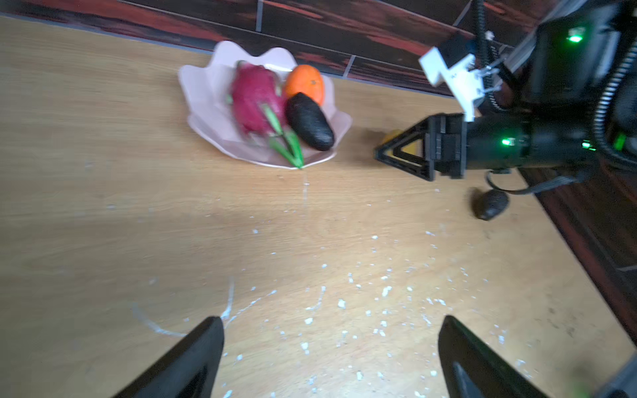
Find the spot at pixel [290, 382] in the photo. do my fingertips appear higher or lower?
higher
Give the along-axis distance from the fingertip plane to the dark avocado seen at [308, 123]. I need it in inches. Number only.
10.0
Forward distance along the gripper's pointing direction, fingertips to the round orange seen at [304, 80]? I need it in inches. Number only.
12.3
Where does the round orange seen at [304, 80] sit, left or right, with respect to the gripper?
left
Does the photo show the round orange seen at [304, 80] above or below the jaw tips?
above
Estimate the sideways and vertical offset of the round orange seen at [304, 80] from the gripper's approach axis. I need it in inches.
left 1.1, up 3.4
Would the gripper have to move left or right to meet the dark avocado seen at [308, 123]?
left
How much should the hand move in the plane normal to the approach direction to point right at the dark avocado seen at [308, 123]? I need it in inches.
left 0.8, up 1.5
